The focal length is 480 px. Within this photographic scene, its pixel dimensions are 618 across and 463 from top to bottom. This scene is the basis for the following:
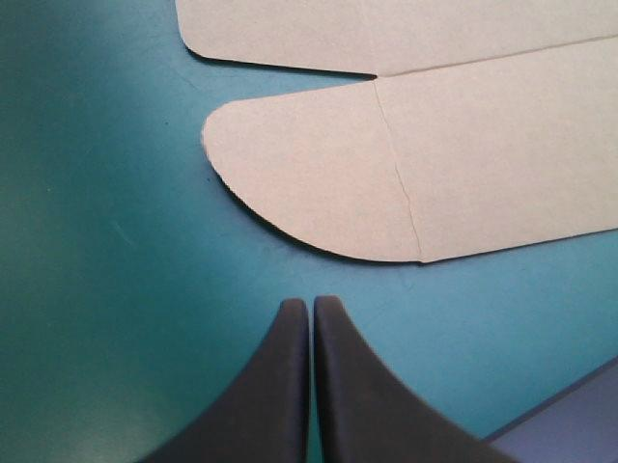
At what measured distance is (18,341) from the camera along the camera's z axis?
21.0 centimetres

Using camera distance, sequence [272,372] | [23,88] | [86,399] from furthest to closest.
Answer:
[23,88], [86,399], [272,372]

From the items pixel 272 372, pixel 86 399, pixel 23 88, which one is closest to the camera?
pixel 272 372

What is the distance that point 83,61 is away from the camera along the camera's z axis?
25.3cm

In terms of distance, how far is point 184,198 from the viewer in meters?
0.229

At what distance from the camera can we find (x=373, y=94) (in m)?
0.243

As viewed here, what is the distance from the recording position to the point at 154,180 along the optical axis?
232 mm

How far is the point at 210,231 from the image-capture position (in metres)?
0.224

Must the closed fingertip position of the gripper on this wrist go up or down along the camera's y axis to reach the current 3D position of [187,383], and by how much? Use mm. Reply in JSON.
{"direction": "down", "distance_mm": 43}

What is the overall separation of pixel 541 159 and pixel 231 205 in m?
0.150

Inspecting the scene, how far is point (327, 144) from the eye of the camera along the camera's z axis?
0.772 ft

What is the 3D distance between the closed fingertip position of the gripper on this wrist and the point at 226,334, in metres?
0.099

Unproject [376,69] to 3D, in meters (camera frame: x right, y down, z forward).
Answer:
(0.037, -0.072, 0.248)

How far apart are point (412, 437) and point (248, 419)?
2.3 cm

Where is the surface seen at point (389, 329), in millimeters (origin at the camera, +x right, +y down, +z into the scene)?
(37, 53, 209)

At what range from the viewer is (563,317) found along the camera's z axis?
8.23 inches

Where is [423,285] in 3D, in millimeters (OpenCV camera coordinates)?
(53, 35, 214)

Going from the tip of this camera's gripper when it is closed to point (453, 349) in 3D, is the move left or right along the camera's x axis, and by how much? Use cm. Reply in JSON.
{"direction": "right", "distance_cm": 6.2}

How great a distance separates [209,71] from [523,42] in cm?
16.4

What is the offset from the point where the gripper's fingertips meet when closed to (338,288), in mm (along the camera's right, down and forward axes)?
(13, 5, 94)

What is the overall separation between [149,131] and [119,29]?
64mm

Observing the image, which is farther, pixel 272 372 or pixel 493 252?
pixel 493 252

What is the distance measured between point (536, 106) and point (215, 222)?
6.60 inches

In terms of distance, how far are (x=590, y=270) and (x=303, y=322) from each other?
0.171 m

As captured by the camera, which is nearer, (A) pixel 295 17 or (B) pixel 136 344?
(B) pixel 136 344

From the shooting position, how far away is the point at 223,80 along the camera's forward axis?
0.248m
